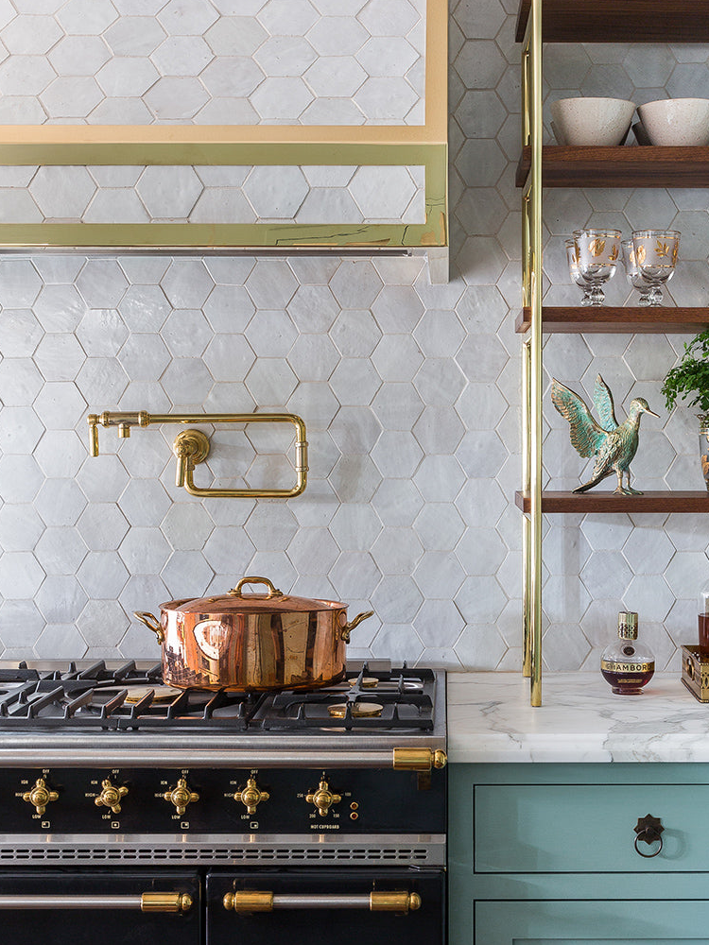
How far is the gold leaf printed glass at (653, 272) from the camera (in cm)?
194.4
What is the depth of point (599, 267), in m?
1.934
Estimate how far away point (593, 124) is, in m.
1.960
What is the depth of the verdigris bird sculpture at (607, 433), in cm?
201.0
